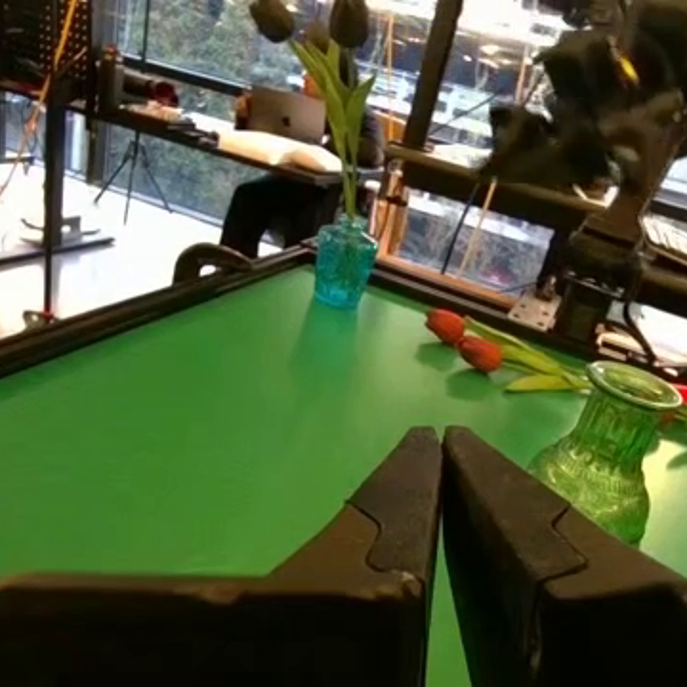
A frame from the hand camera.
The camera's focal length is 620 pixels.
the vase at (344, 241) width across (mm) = 65
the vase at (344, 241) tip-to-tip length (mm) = 104
